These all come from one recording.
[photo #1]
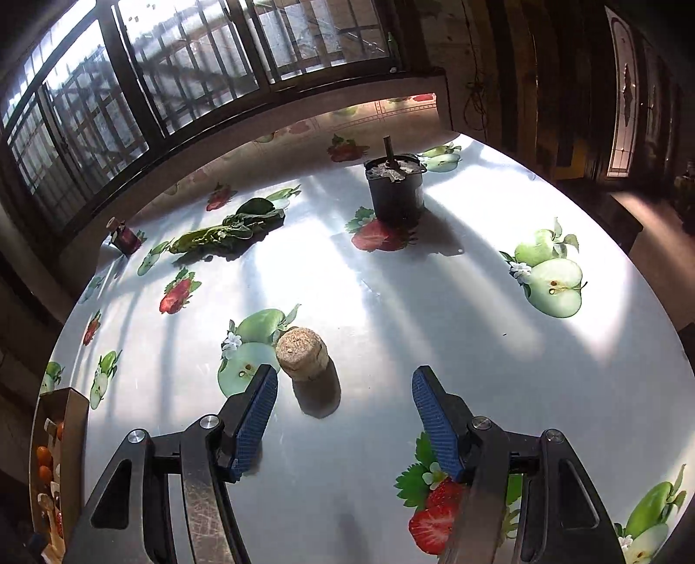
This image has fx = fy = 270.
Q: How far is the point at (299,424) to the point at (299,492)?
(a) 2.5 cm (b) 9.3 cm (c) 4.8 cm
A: c
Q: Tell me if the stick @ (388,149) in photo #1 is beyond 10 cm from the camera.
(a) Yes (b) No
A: a
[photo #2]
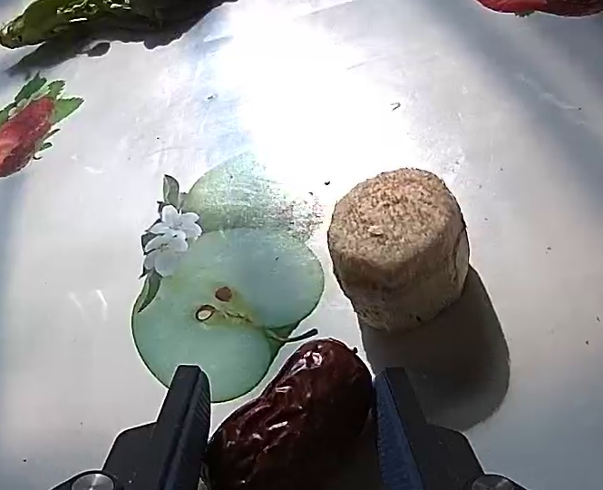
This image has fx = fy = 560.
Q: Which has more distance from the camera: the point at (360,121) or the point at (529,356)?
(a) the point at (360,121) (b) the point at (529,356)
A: a
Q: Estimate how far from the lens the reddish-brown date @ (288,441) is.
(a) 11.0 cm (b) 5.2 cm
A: a
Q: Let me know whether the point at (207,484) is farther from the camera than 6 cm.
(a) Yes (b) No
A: a
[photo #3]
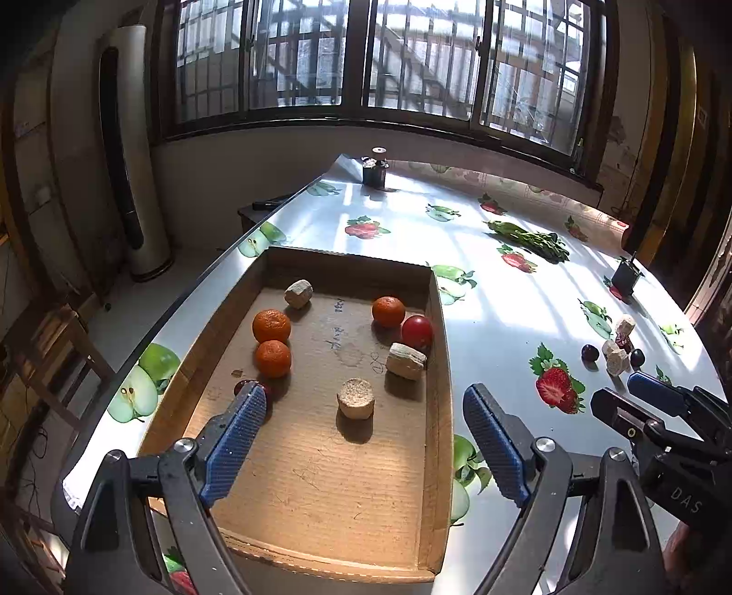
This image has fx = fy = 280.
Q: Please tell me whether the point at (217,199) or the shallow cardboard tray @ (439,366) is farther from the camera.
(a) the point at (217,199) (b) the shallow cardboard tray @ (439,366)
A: a
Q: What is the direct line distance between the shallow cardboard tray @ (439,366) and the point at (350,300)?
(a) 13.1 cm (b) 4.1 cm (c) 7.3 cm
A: a
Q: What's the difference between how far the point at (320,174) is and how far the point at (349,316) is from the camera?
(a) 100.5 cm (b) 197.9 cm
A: a
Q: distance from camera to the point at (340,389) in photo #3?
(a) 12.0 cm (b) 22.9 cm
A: b
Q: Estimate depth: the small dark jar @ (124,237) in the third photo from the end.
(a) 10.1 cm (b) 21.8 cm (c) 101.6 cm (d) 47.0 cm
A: d
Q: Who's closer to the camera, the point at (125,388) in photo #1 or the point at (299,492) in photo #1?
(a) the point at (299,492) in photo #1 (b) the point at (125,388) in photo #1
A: a
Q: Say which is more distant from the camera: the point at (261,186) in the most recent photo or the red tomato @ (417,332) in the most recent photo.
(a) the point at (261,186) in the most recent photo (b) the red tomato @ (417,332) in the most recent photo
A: a
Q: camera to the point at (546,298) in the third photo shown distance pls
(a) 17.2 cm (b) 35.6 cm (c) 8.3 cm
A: b
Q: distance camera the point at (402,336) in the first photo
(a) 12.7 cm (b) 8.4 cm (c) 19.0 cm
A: c
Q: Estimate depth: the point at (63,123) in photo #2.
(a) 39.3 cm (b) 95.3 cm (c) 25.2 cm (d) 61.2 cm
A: c
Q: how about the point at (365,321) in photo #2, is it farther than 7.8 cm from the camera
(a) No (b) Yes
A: b
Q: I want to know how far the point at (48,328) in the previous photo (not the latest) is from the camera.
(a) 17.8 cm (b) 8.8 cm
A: a
